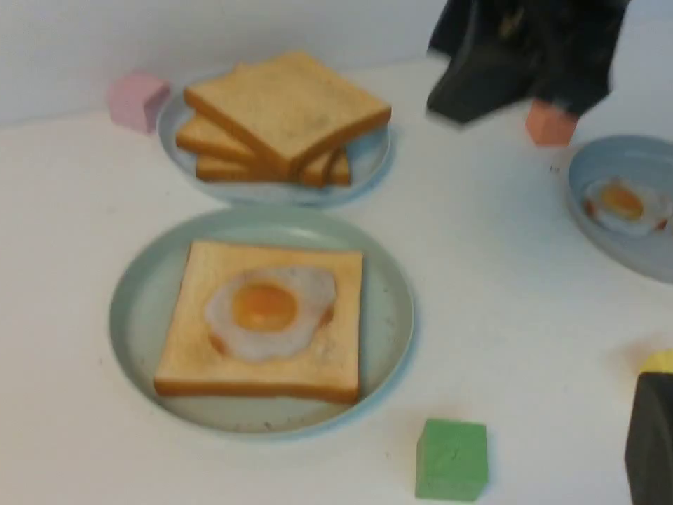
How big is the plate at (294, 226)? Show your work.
Physical size ≈ 19.0 cm
Edge pixels: (110, 314), (413, 328)
Apparent size = sqrt((413 - 110)^2 + (328 - 314)^2) = 303 px
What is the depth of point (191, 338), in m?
0.380
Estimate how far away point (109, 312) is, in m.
0.389
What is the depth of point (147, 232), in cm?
46.8
